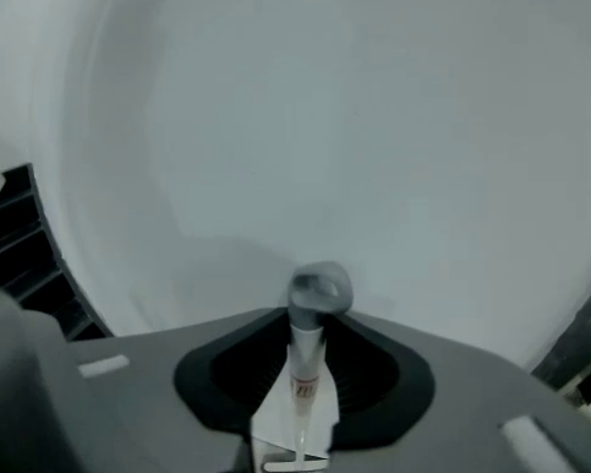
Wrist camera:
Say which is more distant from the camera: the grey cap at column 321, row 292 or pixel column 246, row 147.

grey cap at column 321, row 292

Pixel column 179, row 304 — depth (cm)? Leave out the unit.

11.5

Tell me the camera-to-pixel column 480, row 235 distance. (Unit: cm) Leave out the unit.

5.3

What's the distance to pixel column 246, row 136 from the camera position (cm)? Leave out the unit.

6.8

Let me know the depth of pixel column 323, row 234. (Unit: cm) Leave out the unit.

7.4

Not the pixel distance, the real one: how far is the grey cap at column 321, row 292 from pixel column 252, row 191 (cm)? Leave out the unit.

6.3

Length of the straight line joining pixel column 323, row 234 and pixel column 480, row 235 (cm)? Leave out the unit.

6.5

